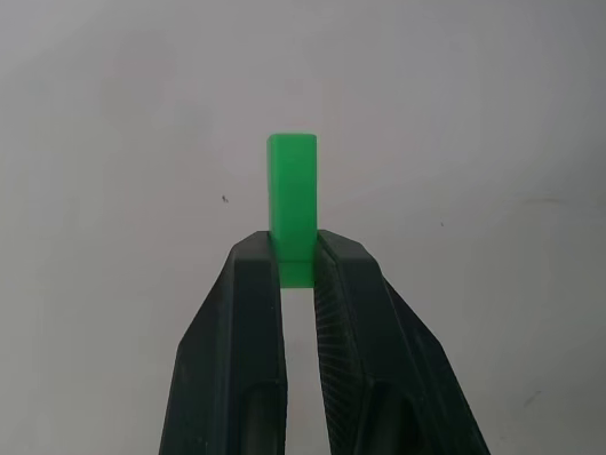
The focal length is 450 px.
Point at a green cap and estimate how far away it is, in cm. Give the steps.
Location: (292, 192)
Opposite edges: (292, 134), (292, 287)
Apparent span = 287 - 134 = 153 px
Physical span ≈ 3.2 cm
Distance = focal length * physical span / apparent span = 450 * 3.2 / 153 = 9.4 cm
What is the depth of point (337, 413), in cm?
7.2
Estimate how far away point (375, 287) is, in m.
0.072
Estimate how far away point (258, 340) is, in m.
0.064
